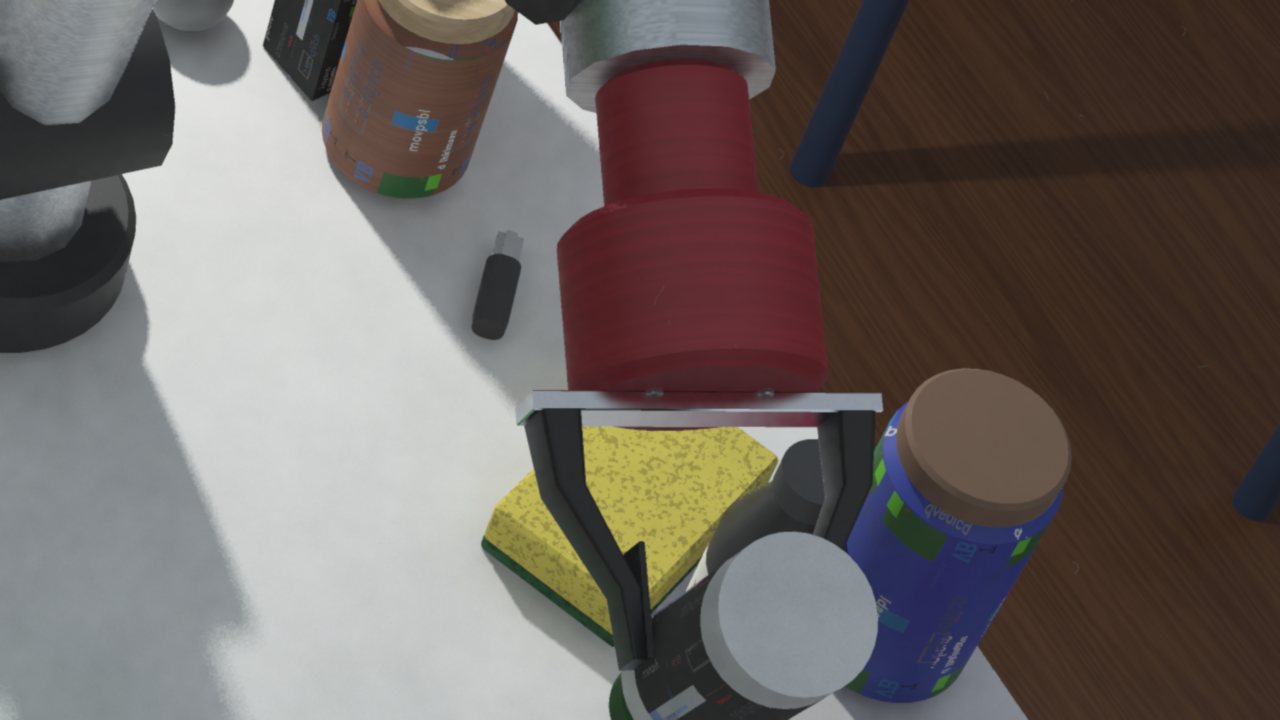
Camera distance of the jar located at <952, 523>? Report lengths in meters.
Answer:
1.44
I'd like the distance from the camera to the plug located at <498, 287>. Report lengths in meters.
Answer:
1.59
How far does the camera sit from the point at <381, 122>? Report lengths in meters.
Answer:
1.59
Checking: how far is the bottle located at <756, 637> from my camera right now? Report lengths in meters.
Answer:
1.01
